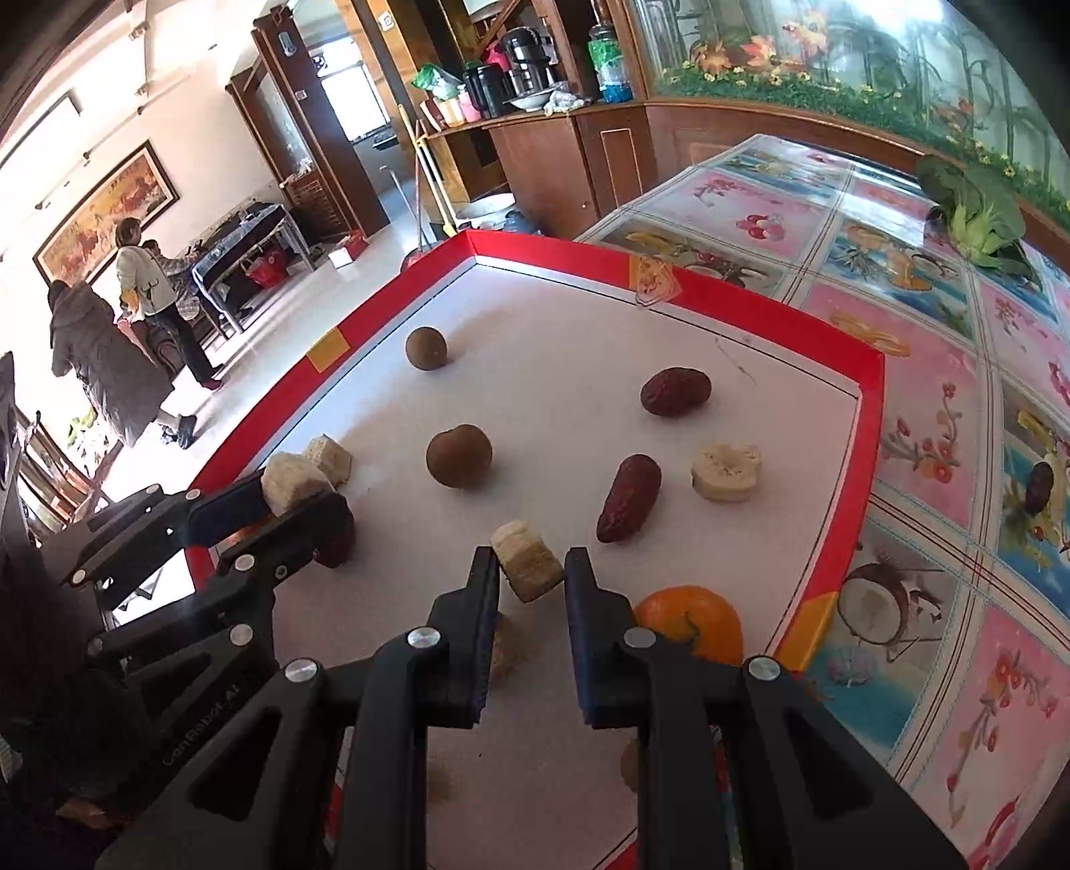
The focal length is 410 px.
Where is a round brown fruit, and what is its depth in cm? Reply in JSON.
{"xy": [459, 454], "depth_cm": 14.5}
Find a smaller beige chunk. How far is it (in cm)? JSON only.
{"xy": [533, 569], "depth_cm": 11.0}
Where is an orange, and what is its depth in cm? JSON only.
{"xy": [696, 614], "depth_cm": 9.0}
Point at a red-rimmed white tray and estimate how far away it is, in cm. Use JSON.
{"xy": [555, 349], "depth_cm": 19.4}
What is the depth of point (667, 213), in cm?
26.7
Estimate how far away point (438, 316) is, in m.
0.234
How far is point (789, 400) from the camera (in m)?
0.148
